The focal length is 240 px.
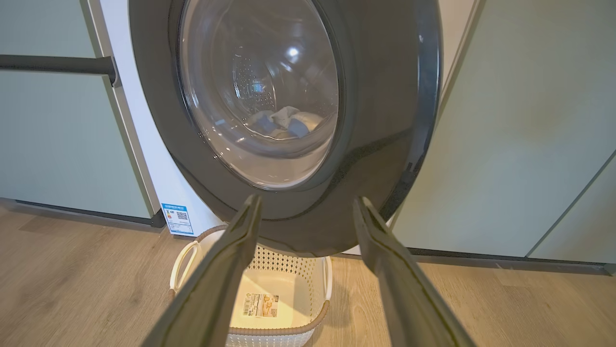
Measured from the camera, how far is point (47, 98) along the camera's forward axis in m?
0.464

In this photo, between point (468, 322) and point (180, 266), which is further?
point (468, 322)

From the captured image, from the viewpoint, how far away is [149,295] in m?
0.567

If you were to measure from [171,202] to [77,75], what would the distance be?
0.332 metres

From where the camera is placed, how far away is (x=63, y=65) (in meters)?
0.433

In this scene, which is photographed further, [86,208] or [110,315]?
[86,208]

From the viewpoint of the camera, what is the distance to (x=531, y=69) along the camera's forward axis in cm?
38.0

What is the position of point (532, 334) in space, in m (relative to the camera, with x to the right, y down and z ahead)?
(0.563, 0.416, 0.552)

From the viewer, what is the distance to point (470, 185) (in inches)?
20.49

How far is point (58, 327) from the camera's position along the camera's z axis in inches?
19.00

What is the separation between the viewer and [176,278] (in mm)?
441

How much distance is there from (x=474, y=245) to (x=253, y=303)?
596mm

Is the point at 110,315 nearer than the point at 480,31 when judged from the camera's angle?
No

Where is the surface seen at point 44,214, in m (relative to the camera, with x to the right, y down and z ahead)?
(-0.885, 0.158, 0.747)

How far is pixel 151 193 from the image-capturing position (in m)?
0.599

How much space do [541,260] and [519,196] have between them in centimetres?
33.0

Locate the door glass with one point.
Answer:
(284, 120)

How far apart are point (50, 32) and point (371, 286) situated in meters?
0.879
